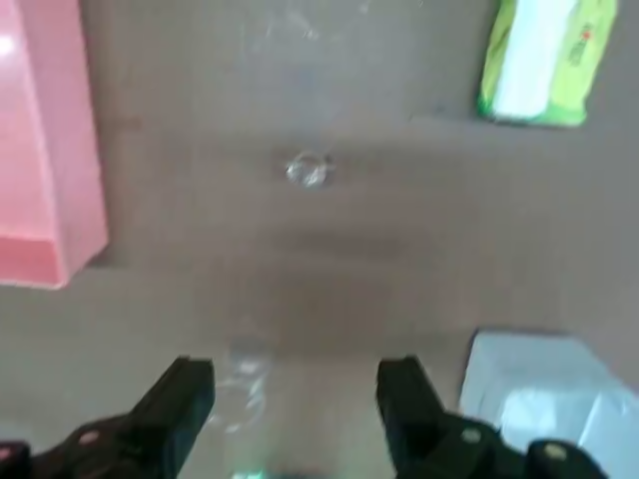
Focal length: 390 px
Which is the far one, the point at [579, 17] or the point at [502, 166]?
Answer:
point at [502, 166]
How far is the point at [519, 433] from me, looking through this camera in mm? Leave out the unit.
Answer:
535
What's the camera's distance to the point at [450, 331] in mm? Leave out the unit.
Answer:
528
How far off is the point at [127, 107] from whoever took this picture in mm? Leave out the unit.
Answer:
443
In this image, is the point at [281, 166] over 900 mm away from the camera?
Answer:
no
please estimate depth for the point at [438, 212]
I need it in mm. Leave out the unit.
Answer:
468
